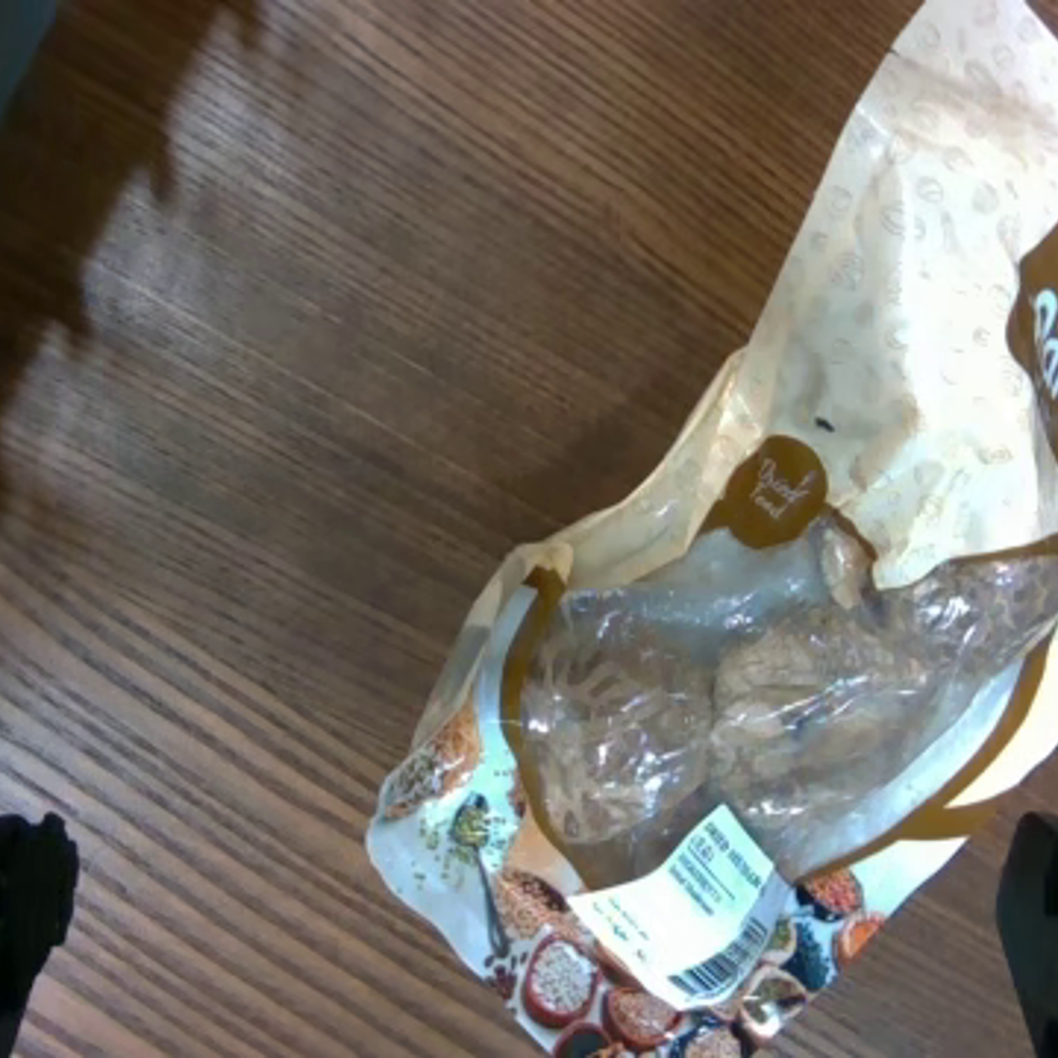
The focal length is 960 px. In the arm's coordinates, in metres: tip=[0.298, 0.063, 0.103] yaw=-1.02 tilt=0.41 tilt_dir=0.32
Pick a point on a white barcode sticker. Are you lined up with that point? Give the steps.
White barcode sticker: at (712, 900)
Where the gripper would land: (482, 691)
Error right in the image ≈ 0.048 m
Error up in the image ≈ -0.046 m
Image right, in the arm's axes = (cos(yaw), sin(yaw)) = (cos(-1.02), sin(-1.02)) = (0.523, -0.852)
Image up, in the arm's axes = (-sin(yaw), cos(yaw)) = (0.852, 0.523)
Move = error right × image right + error up × image up = 0.048 × (0.523, -0.852) + (-0.046) × (0.852, 0.523) = (-0.014, -0.065) m
Goal = tip + move = (0.298, 0.063) + (-0.014, -0.065) = (0.284, -0.002) m
Length of the move = √((-0.014)² + (-0.065)²) = 0.066 m
Lined up (within 0.02 m)? 0.066 ≥ 0.02, so no
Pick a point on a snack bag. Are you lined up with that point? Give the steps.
Snack bag: at (877, 589)
Where the gripper would land: (482, 691)
Error right in the image ≈ 0.076 m
Error up in the image ≈ 0.018 m
Image right, in the arm's axes = (cos(yaw), sin(yaw)) = (cos(-1.02), sin(-1.02)) = (0.523, -0.852)
Image up, in the arm's axes = (-sin(yaw), cos(yaw)) = (0.852, 0.523)
Move = error right × image right + error up × image up = 0.076 × (0.523, -0.852) + 0.018 × (0.852, 0.523) = (0.055, -0.055) m
Goal = tip + move = (0.298, 0.063) + (0.055, -0.055) = (0.353, 0.008) m
Length of the move = √(0.055² + (-0.055)²) = 0.078 m
Lined up (within 0.02 m)? 0.078 ≥ 0.02, so no
